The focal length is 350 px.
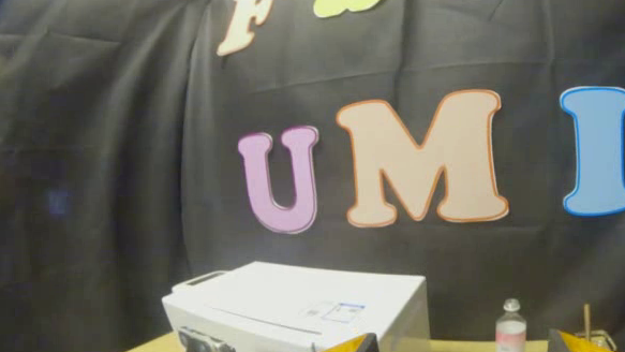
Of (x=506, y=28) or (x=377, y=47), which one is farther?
(x=377, y=47)

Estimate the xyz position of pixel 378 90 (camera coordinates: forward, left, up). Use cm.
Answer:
(75.8, -14.2, 22.2)

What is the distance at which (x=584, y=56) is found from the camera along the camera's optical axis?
491 millimetres

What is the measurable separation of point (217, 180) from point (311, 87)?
0.469m

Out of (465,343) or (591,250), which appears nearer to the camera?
(591,250)

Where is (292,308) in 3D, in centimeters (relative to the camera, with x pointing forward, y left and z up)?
(51.7, 4.8, -23.2)

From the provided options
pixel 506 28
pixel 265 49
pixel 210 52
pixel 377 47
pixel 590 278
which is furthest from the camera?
pixel 210 52

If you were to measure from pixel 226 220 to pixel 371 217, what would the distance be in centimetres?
52.6

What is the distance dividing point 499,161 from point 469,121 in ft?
0.374

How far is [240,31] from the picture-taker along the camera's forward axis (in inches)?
41.81

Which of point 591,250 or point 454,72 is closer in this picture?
point 591,250

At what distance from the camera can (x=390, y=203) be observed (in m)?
0.748

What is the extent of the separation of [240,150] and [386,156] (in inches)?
18.91

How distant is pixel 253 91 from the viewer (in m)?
0.999

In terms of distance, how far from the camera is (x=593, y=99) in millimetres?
486

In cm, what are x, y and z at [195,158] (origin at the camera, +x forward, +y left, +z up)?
(118.1, 43.1, 7.3)

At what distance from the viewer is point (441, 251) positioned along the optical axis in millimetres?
685

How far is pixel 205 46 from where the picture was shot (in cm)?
117.7

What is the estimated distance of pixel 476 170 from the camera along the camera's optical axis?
0.634 m

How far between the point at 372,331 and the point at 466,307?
38.0cm

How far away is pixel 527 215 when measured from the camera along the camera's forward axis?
1.887 feet

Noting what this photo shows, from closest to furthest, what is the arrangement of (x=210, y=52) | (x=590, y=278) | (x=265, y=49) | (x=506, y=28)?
(x=590, y=278) → (x=506, y=28) → (x=265, y=49) → (x=210, y=52)

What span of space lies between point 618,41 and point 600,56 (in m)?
0.063
